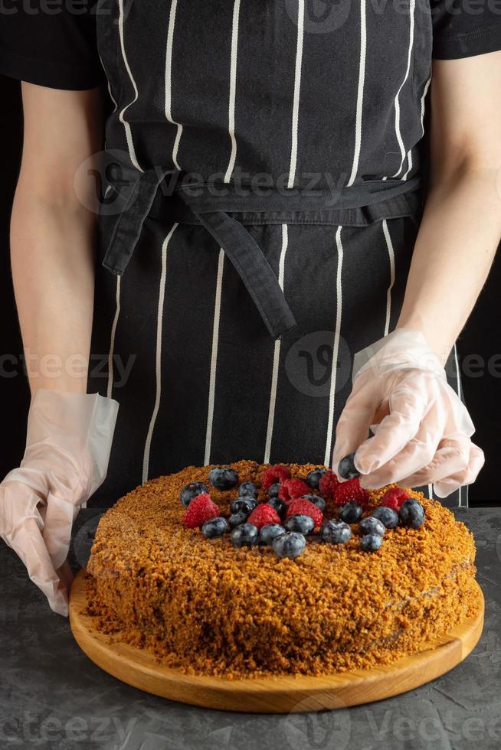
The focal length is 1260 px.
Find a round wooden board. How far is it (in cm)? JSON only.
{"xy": [272, 686], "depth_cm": 81.6}
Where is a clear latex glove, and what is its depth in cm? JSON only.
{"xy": [406, 419], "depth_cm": 89.7}
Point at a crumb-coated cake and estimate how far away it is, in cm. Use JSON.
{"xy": [279, 571], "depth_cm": 85.0}
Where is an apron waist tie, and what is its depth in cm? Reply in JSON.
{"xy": [219, 230], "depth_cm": 103.6}
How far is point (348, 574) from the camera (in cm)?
84.7
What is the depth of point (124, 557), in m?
0.886
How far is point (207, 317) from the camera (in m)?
1.071
